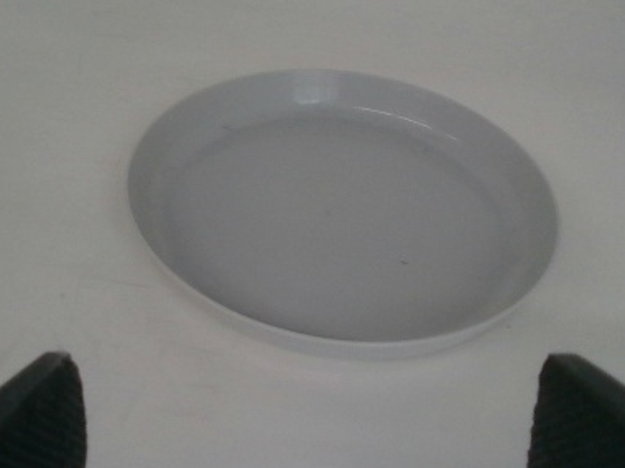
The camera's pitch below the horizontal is 41°.
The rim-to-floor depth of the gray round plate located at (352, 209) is 16 millimeters.
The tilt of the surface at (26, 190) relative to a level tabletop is 0°.
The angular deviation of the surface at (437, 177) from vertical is 89°.
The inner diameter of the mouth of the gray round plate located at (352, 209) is 165 millimeters.
